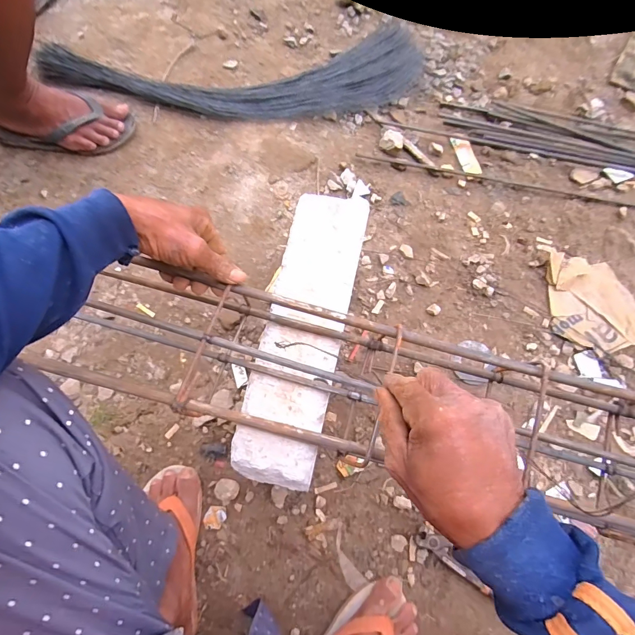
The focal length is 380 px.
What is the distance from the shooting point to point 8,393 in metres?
0.275

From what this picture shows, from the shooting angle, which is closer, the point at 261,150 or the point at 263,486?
the point at 263,486

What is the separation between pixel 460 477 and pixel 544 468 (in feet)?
1.573

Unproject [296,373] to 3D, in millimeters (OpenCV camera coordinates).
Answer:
(-25, 66, 446)

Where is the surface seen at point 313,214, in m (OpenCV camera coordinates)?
(-0.005, -0.137, 0.506)

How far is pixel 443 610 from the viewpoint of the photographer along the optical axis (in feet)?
1.756

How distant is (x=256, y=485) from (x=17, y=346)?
0.414 meters

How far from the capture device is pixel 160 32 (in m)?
0.874

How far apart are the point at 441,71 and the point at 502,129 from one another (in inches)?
7.62

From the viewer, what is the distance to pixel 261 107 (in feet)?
2.578

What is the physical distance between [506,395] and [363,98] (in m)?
0.663

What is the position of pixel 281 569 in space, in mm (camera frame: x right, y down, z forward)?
(-53, 367, 554)

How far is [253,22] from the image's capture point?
90.2cm

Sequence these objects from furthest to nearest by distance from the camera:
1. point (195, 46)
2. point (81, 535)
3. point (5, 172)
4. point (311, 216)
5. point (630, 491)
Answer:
point (195, 46) → point (5, 172) → point (630, 491) → point (311, 216) → point (81, 535)

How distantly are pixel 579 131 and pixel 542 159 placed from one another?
125 mm

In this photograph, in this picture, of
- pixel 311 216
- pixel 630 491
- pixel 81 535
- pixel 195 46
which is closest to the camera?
pixel 81 535

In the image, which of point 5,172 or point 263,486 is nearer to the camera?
point 263,486

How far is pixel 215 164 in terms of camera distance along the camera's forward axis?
761mm

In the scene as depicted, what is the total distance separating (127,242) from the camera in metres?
0.314

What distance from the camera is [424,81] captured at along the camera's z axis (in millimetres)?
851

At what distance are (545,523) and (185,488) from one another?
485 millimetres

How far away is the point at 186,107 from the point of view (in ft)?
2.654

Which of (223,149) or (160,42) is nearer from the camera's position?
(223,149)
